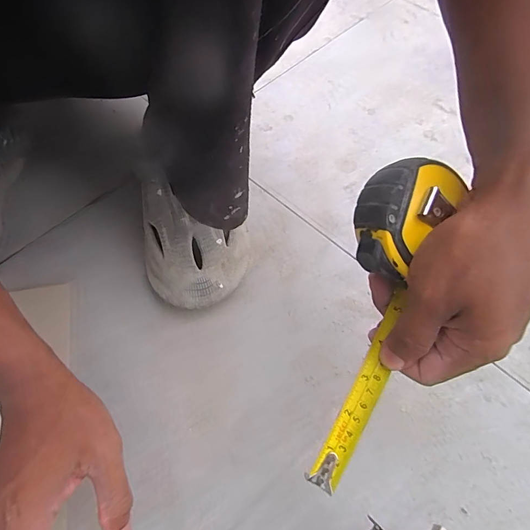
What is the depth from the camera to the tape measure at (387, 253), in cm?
23.6
